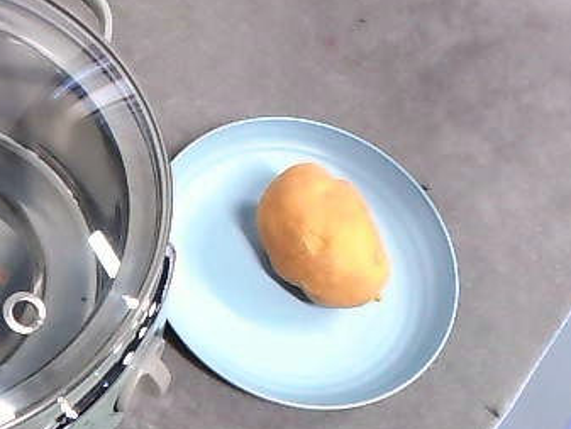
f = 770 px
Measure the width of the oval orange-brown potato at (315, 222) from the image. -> About 6.6 centimeters
